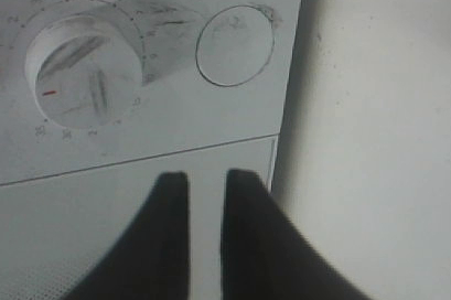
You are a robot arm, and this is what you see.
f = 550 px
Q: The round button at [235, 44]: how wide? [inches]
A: 1.4 in
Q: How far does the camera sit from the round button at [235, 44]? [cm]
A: 22.2 cm
